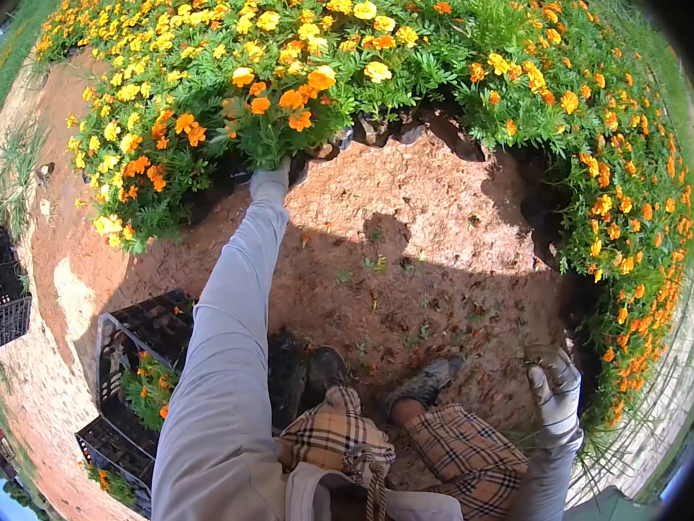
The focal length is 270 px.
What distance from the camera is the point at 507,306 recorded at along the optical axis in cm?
61.3

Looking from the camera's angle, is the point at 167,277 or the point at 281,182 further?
the point at 167,277

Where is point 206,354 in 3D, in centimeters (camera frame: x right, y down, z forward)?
(-13.1, 8.9, 21.6)

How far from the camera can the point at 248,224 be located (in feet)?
1.228

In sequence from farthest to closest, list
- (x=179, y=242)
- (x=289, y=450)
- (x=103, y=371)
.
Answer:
(x=179, y=242) → (x=103, y=371) → (x=289, y=450)

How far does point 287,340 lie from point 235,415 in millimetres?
424

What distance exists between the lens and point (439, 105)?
1.806ft

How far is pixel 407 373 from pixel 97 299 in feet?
3.500

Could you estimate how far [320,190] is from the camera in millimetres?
587

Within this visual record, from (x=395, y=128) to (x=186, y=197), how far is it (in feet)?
1.655

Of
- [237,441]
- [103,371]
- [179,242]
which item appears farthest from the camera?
[179,242]

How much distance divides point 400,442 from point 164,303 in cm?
75.1

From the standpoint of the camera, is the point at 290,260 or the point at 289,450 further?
the point at 290,260

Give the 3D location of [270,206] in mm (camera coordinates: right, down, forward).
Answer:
(-122, -86, 411)

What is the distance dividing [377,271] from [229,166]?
41.5 centimetres

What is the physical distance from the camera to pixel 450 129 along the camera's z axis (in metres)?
0.564

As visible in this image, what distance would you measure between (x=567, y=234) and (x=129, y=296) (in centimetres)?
121.9

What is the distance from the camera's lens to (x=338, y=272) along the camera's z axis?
596mm

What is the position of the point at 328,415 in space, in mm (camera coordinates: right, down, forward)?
(-18, 178, 270)

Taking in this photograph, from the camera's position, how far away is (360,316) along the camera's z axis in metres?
0.613

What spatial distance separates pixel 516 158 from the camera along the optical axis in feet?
1.828

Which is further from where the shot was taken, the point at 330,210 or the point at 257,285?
the point at 330,210

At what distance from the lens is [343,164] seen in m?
0.583
